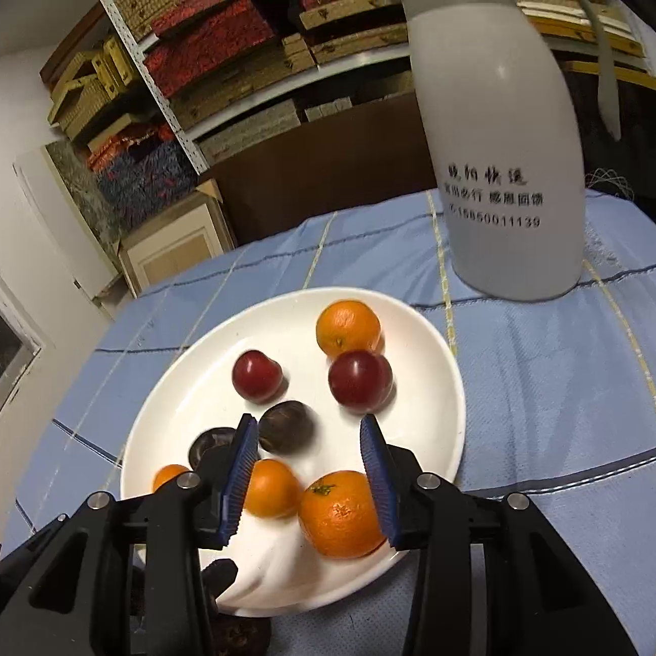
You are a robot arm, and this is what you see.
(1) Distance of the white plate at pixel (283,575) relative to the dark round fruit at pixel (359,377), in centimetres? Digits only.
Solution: 12.3
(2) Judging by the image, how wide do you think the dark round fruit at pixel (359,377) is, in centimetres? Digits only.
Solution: 3.9
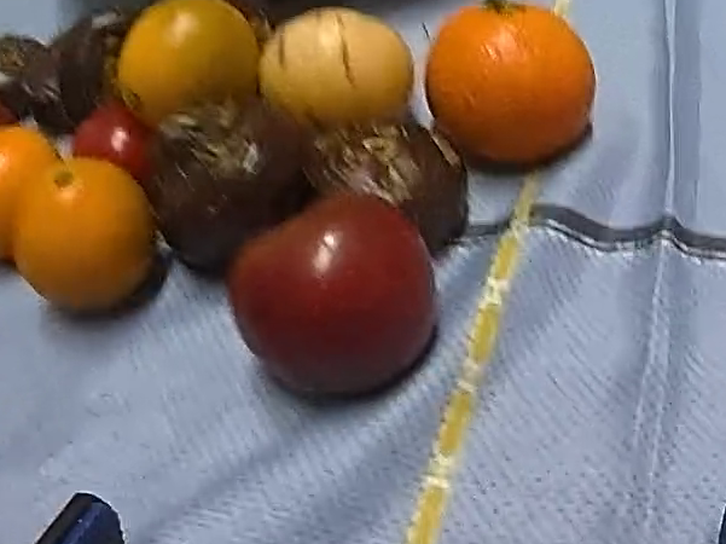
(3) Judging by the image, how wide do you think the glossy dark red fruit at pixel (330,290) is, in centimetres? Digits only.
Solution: 3.8
